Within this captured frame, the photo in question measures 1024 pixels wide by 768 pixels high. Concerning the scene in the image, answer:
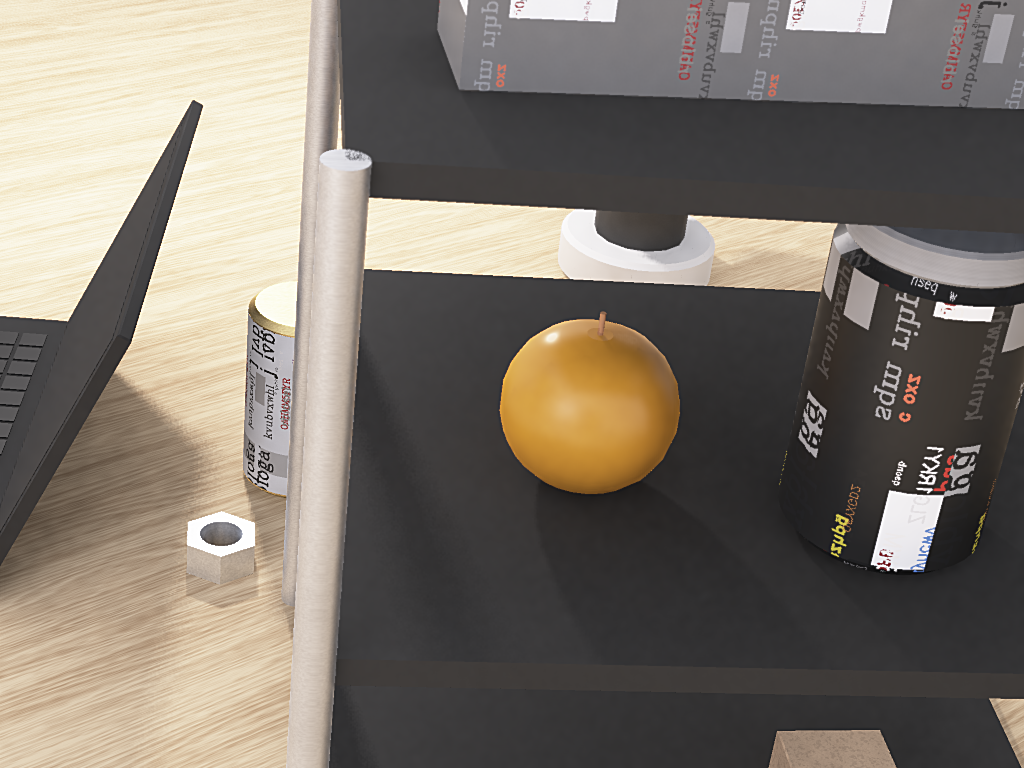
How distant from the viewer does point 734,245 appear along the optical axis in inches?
59.98

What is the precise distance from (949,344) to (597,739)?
35.0cm

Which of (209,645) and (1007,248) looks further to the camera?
(209,645)

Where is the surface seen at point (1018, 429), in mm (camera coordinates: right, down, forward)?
(242, 22, 886)

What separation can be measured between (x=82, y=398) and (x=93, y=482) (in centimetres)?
19.8

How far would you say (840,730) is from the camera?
3.124 feet

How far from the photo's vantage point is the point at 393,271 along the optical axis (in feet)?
3.144

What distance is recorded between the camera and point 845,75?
0.664 metres

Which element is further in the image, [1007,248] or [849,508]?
[849,508]

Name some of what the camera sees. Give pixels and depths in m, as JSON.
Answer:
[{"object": "jar", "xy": [906, 396], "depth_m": 0.723}]

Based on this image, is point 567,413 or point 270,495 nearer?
point 567,413

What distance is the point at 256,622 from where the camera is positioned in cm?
104.0

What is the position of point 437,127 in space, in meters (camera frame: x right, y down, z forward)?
(-0.025, -0.085, 0.614)

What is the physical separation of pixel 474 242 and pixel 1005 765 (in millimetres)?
656

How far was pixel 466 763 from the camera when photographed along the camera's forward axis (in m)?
0.941

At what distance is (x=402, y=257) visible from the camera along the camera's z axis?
4.735 feet

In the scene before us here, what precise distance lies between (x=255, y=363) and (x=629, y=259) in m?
0.391

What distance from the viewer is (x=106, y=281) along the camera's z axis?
1.140m
